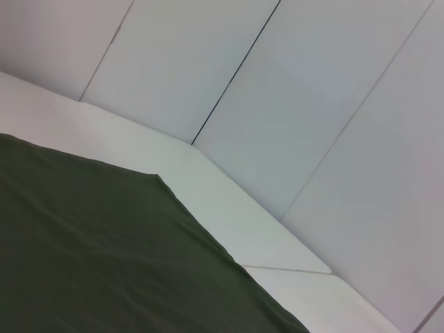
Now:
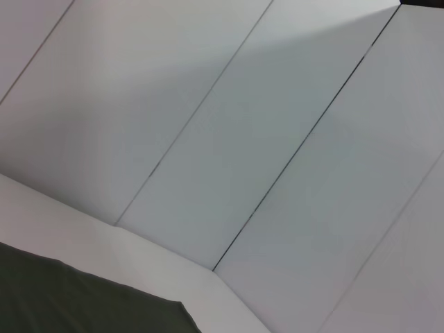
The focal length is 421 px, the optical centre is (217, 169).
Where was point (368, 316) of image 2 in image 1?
[348, 176]
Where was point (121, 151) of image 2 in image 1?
[73, 12]
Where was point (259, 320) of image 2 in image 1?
[240, 188]
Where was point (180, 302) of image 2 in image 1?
[156, 175]
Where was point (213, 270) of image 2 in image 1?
[192, 144]
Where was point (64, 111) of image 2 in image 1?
out of view
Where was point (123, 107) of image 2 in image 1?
out of view
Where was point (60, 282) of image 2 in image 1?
[14, 157]
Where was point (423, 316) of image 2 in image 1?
[404, 173]
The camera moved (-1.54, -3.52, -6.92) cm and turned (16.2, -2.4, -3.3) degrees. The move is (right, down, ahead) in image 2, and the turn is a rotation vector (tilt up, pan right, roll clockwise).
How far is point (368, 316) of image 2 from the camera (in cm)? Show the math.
In image 1: (348, 176)
Lens distortion: small
Corrected for the turn = (348, 176) rotated by (-16.2, 2.4, 3.3) degrees = (371, 309)
Disparity in y = 309 - 316 = -7 px, too small to triangulate
Depth by eye ≈ 100.6 cm
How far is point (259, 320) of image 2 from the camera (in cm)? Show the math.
In image 1: (240, 188)
Lens distortion: small
Corrected for the turn = (240, 188) rotated by (-16.2, 2.4, 3.3) degrees = (255, 314)
Disparity in y = 314 - 320 = -6 px, too small to triangulate
Depth by eye ≈ 116.9 cm
